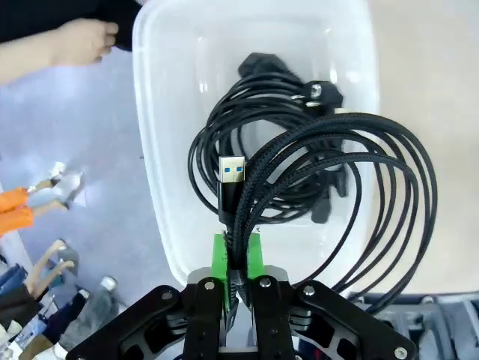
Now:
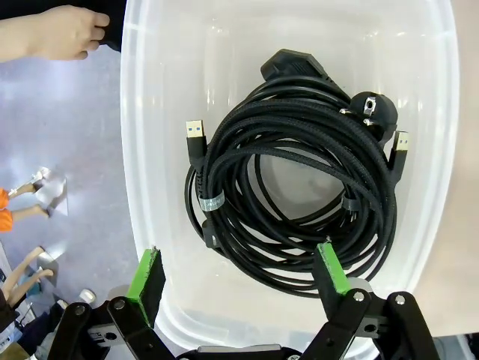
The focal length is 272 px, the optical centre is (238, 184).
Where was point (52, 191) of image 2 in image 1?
[70, 185]
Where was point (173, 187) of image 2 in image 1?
[179, 158]
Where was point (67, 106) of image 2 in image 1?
[79, 103]
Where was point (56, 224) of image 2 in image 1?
[75, 216]
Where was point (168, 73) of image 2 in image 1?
[169, 75]
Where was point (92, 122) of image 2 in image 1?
[104, 116]
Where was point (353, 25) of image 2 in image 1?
[309, 24]
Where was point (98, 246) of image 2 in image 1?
[117, 233]
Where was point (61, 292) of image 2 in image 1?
[83, 282]
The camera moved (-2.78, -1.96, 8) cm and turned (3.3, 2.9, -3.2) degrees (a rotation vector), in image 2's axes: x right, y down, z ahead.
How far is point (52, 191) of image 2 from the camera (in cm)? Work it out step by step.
Match in image 1: (70, 185)
Lens distortion: too large to triangulate
Depth ≈ 160.5 cm
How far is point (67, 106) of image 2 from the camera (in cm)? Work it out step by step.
Match in image 1: (79, 103)
Lens distortion: too large to triangulate
Depth ≈ 135.1 cm
